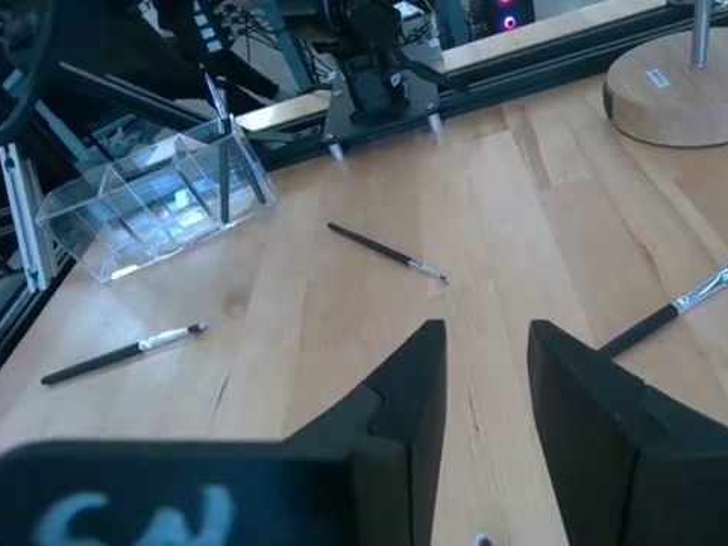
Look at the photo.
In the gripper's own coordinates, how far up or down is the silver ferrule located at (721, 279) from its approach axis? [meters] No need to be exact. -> Down by 0.05 meters
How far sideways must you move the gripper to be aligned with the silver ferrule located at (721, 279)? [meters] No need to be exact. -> Right by 0.15 meters
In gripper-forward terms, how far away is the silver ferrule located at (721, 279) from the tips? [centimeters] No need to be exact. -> ~16 centimeters
